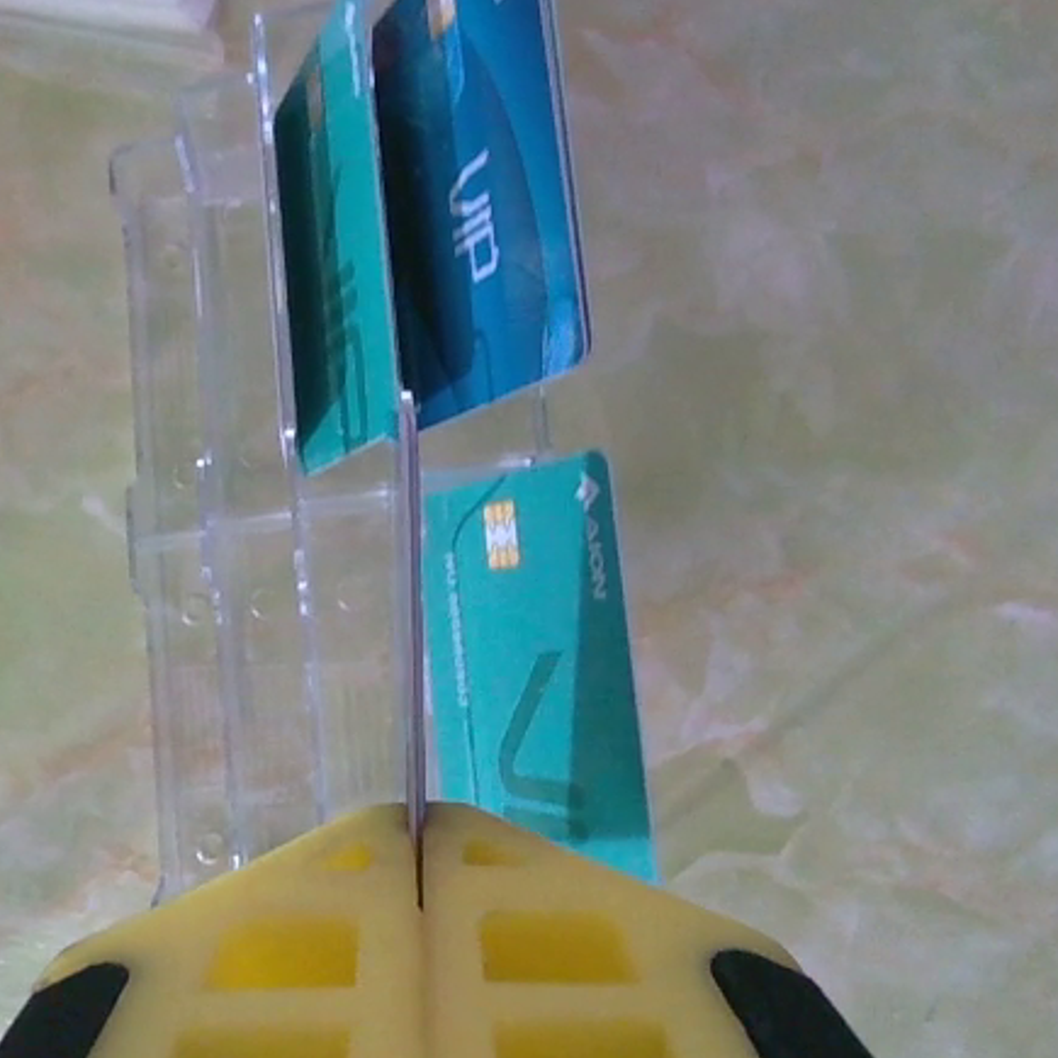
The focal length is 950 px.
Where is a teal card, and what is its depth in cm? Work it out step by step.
Pixel: (327, 122)
Opposite edges: (317, 40), (352, 452)
Apparent span = √((352 − 317)² + (452 − 40)²) = 413 px
True span ≈ 8.1 cm
Distance from the camera = focal length × true span ÷ apparent span = 950 × 8.1 ÷ 413 = 18.6 cm
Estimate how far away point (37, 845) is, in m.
0.25
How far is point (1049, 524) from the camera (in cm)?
23.7
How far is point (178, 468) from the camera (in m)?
0.26
